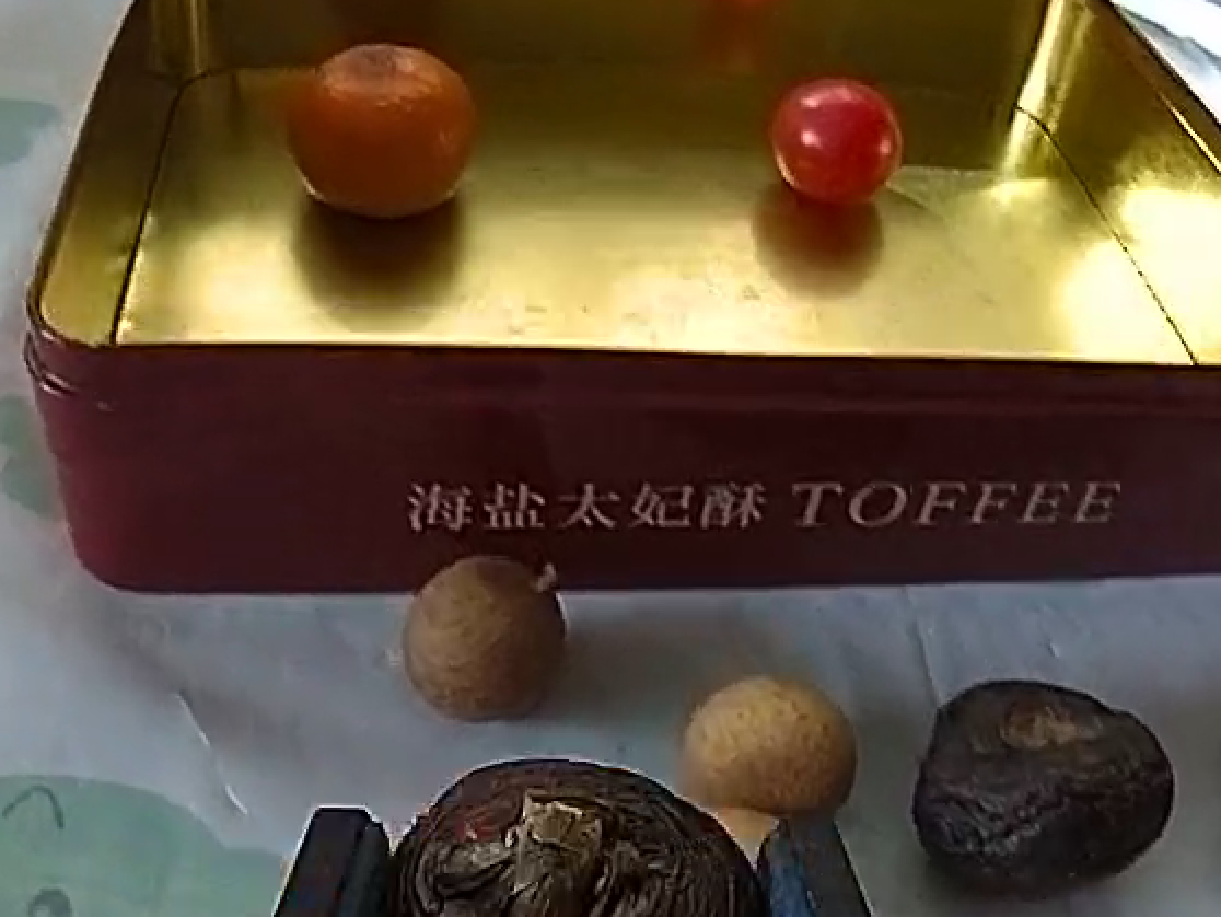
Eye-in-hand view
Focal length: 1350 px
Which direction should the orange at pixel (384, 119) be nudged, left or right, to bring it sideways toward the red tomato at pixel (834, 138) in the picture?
right
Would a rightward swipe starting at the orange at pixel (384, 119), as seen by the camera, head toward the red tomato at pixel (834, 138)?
yes
